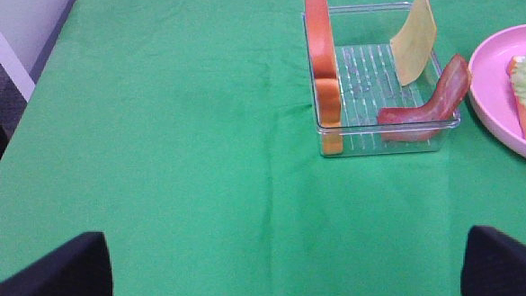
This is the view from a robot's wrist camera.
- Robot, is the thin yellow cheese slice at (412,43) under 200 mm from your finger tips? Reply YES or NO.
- NO
